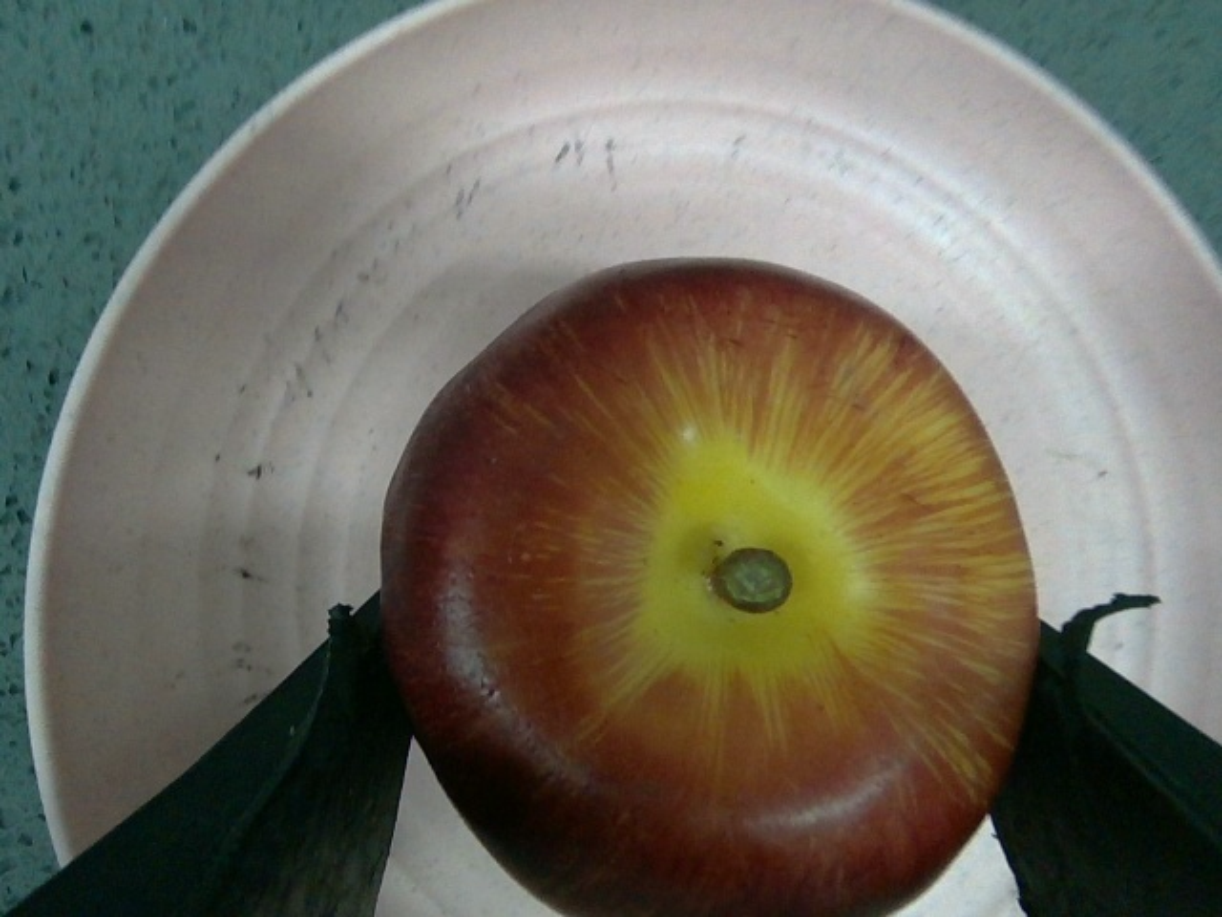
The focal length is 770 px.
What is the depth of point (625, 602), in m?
0.072
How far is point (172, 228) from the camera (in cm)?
11.4
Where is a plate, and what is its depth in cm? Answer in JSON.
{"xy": [489, 151], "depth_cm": 14.0}
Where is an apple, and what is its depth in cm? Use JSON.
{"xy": [711, 625], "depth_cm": 7.3}
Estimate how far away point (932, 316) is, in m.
0.160
